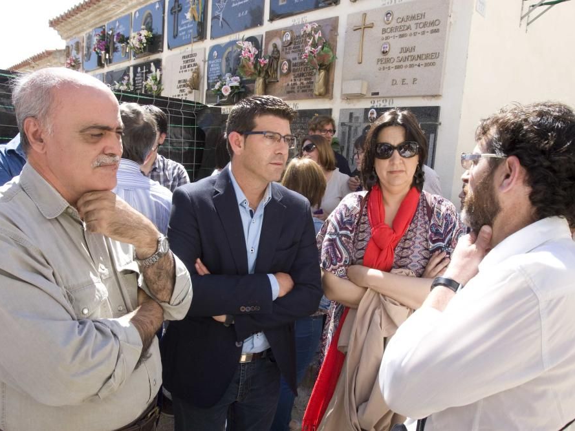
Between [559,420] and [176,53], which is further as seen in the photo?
[176,53]

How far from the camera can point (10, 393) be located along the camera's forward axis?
3.48 ft

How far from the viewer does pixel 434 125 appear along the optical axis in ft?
15.4

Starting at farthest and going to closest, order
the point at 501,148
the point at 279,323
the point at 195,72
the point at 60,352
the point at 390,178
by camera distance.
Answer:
1. the point at 195,72
2. the point at 390,178
3. the point at 279,323
4. the point at 501,148
5. the point at 60,352

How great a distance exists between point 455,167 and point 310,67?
8.37ft

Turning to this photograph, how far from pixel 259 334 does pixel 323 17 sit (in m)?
5.09

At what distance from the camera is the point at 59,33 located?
12.2 meters

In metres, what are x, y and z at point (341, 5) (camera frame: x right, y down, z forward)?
(0.73, -2.87, 5.43)

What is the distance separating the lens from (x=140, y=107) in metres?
2.36

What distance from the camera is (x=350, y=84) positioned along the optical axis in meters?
5.17

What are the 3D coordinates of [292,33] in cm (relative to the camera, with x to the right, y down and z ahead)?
(8, -274, 598)

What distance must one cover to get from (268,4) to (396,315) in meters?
5.99

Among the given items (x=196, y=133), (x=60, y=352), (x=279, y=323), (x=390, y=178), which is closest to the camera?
(x=60, y=352)

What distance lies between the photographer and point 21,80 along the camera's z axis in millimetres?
1224

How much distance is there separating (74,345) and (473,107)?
4863 millimetres

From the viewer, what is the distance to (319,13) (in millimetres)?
5691

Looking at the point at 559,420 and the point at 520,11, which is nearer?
the point at 559,420

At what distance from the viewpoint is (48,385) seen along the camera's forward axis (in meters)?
0.98

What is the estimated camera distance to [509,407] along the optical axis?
1.06 metres

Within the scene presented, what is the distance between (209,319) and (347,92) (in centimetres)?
417

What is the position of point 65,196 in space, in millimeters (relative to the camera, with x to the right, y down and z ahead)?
(-717, -63, 1265)

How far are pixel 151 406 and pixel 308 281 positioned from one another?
0.87 m

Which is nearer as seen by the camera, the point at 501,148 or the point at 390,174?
the point at 501,148
